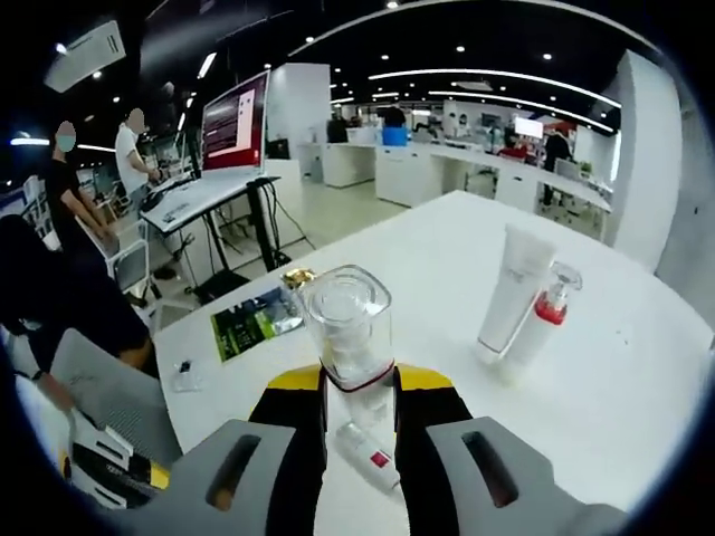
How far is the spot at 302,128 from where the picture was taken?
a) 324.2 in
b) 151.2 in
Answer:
b
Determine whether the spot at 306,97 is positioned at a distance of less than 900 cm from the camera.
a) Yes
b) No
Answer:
a
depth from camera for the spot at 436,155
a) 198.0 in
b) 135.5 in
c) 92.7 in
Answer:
c
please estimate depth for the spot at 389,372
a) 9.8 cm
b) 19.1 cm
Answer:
a
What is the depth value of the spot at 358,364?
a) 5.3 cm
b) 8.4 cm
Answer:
b
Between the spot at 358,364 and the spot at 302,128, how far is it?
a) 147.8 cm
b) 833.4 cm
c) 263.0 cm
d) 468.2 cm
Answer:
d
